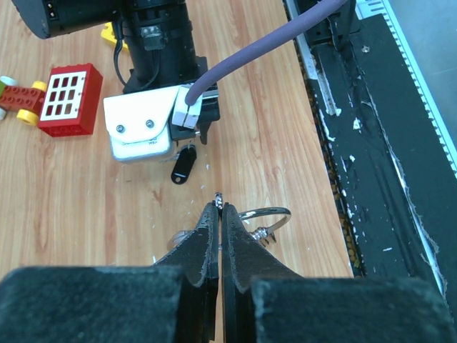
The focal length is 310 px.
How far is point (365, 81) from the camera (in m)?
0.377
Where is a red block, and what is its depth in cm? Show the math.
Pixel: (68, 116)
Endpoints: (64, 135), (77, 65)
Apparent span = √((77 − 64)² + (135 − 65)²) = 71 px
Actual span ≈ 10.1 cm
Distance = focal length × actual span / apparent span = 310 × 10.1 / 71 = 44.1 cm
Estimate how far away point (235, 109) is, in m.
0.400
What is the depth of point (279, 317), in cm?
3.2
